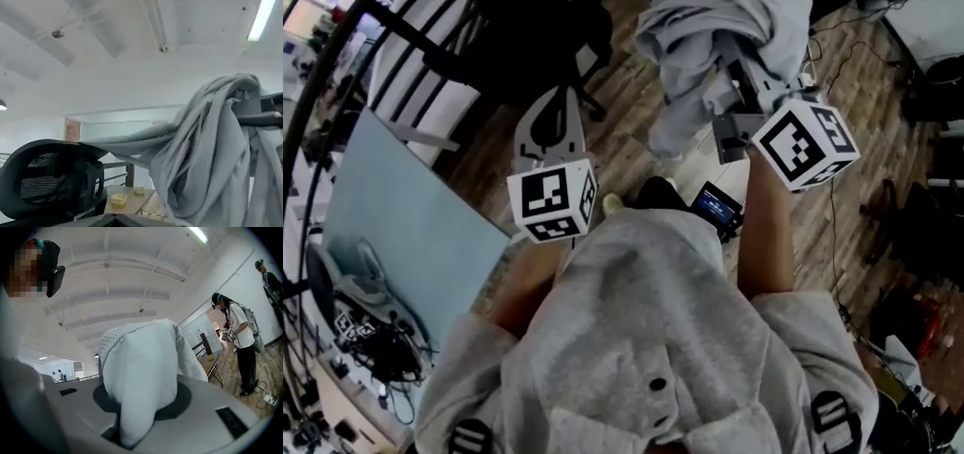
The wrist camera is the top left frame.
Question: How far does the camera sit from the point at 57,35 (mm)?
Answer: 2020 millimetres.

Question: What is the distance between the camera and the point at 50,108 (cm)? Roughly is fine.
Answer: Approximately 415 centimetres.

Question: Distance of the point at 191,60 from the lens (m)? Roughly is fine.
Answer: It's roughly 3.26 metres from the lens.

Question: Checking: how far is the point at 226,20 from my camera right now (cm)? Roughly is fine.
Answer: The camera is 255 centimetres from the point at 226,20.

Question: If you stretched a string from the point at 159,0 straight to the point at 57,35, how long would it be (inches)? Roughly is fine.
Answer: Looks like 63 inches.

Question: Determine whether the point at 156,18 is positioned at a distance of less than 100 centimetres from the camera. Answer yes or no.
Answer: No.

